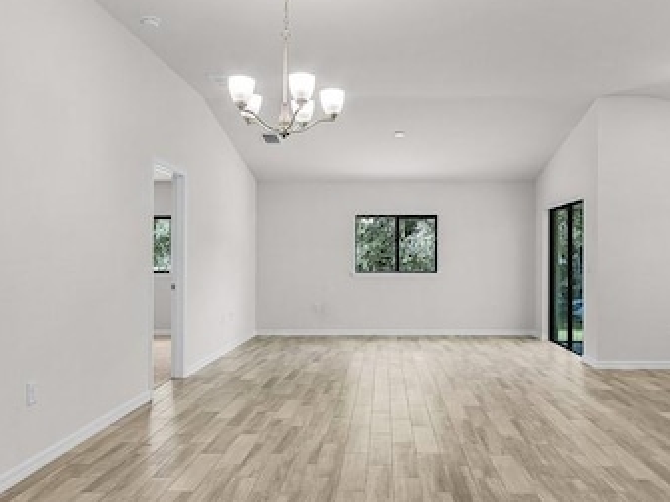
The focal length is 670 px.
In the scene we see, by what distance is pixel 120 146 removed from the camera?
4.94 metres

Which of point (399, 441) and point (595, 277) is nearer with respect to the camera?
point (399, 441)

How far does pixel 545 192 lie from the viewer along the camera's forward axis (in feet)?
30.3

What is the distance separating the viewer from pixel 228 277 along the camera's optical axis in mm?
8414

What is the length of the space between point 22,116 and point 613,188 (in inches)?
214

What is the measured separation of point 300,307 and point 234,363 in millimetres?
2922

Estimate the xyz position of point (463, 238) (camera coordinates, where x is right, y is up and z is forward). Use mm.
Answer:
(1995, 194, 10141)

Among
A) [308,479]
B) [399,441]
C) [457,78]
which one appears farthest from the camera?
[457,78]

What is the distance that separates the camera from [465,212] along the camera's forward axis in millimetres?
10148

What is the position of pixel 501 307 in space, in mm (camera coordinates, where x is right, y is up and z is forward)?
(2576, -878, 10069)

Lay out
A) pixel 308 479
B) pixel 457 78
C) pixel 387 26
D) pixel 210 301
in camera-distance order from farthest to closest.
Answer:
1. pixel 210 301
2. pixel 457 78
3. pixel 387 26
4. pixel 308 479

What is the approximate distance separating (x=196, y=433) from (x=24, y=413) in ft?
3.67

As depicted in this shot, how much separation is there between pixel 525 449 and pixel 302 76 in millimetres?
2502

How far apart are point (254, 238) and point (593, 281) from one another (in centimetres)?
514

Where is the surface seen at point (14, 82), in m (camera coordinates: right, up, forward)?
(-1.62, 0.86, 3.60)

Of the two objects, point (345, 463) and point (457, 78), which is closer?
point (345, 463)

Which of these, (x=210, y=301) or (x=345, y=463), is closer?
(x=345, y=463)

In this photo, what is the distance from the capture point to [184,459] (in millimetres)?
3827

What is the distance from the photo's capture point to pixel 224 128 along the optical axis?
26.7 feet

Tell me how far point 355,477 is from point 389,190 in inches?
284

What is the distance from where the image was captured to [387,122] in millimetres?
7943

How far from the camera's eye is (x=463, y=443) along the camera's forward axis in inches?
158

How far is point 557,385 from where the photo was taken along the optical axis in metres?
5.86
